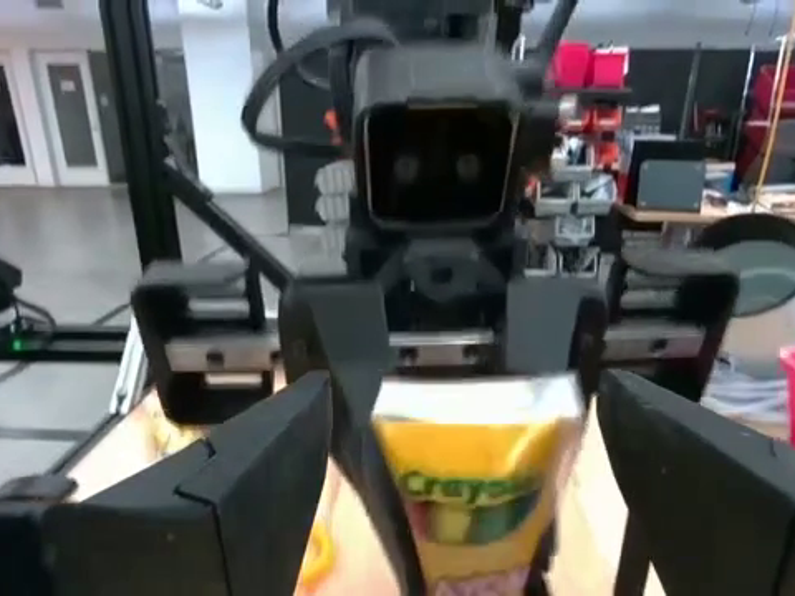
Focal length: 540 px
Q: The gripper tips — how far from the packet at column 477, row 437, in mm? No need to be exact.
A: 17
